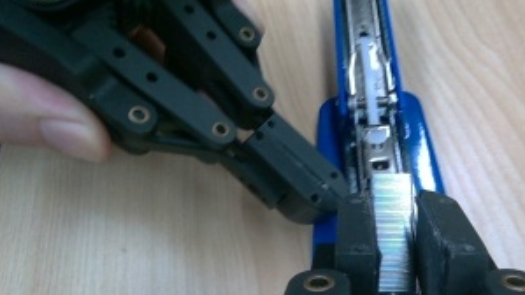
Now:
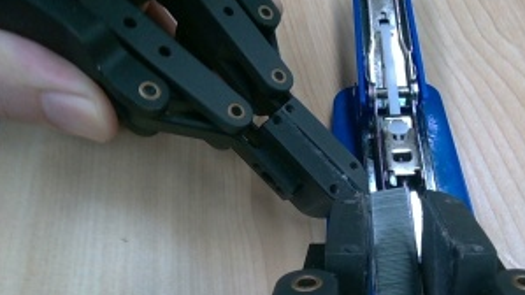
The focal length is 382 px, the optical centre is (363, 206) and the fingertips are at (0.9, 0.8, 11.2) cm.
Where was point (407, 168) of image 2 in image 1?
[385, 176]
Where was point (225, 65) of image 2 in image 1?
[211, 85]
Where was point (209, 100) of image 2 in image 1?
[195, 121]
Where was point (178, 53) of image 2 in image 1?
[164, 78]
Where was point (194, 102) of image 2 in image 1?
[180, 123]
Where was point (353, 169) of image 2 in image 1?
[334, 178]
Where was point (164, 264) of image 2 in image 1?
[161, 271]
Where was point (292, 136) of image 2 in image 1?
[274, 150]
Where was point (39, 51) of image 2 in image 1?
[37, 83]
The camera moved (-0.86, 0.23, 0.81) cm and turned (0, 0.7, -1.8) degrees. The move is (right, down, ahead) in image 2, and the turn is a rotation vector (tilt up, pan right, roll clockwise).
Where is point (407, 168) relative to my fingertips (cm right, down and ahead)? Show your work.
In image 1: (385, 176)
Lens distortion: small
Without the rotation = (385, 176) rotated by (0, -0.7, 1.8) degrees = (381, 177)
Shift in x = 381 - 407 = -26 px
Pixels from centre = 381 - 363 = 18 px
Depth = (focal length * move right - pixels from centre * move ahead) / shift = (382 * (-0.86) - 18 * 0.81) / (-26) = (-328.52 - 14.58) / (-26) = -343.1 / (-26) = 13.2 cm
Right of the camera = (x - centre x) * depth / focal length = (407 - 363) * 13.2 / 382 = 1.5 cm
Down from the camera = (y - centre y) * depth / focal length = (168 - 206) * 13.2 / 382 = -1.3 cm
From the fingertips = (right, down, depth) - fingertips = (1.5, -1.3, 13.2) - (0.9, 0.8, 11.2) = (0.6, -2.1, 2.0) cm
If I closed now, would that point be between the fingertips? no
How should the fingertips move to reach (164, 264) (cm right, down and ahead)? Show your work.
In image 1: (161, 271)
Lens distortion: small, but the shift is too small to rely on once the turn is undone
Depth ≈ 14.4 cm
Right of the camera = (x - centre x) * depth / focal length = (164 - 363) * 14.4 / 382 = -7.5 cm
Down from the camera = (y - centre y) * depth / focal length = (264 - 206) * 14.4 / 382 = 2.2 cm
From the fingertips = (right, down, depth) - fingertips = (-7.5, 2.2, 14.4) - (0.9, 0.8, 11.2) = (-8.4, 1.4, 3.2) cm
If I closed now, would that point be between the fingertips? no
